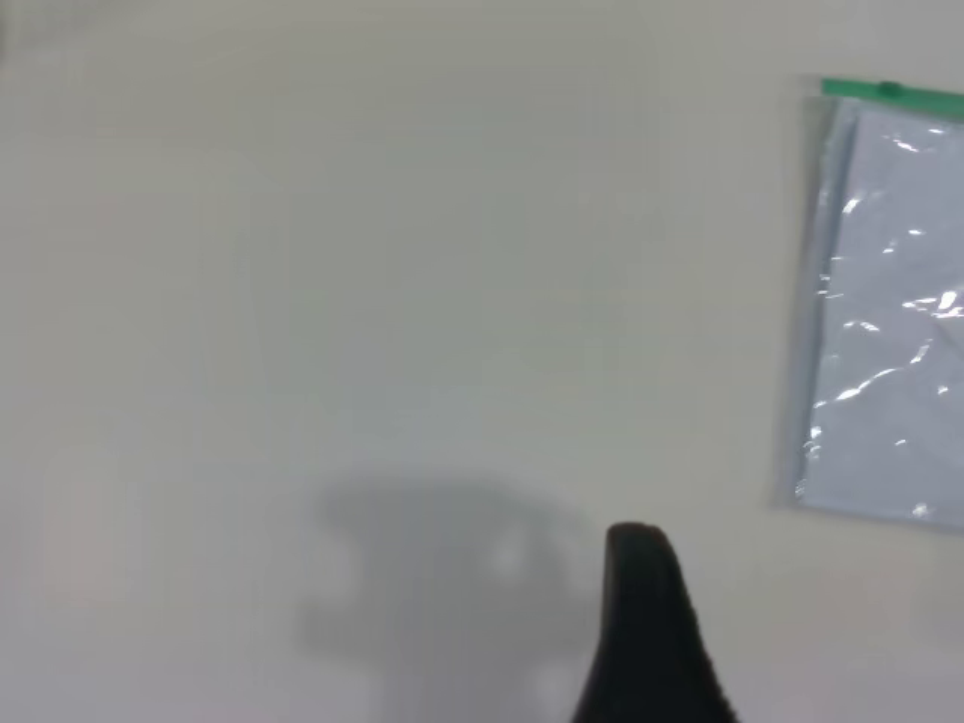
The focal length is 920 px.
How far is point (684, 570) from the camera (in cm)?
48.6
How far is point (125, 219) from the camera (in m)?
0.526
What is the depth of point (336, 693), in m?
0.474
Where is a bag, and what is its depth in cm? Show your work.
Pixel: (889, 302)
Endpoints: (878, 85), (878, 515)
Size in the image = 515 - 85 = 430 px
Actual size ~ 24.2 cm
Distance from the camera = focal length * actual size / size in the image = 920 * 24.2 / 430 = 51.8 cm
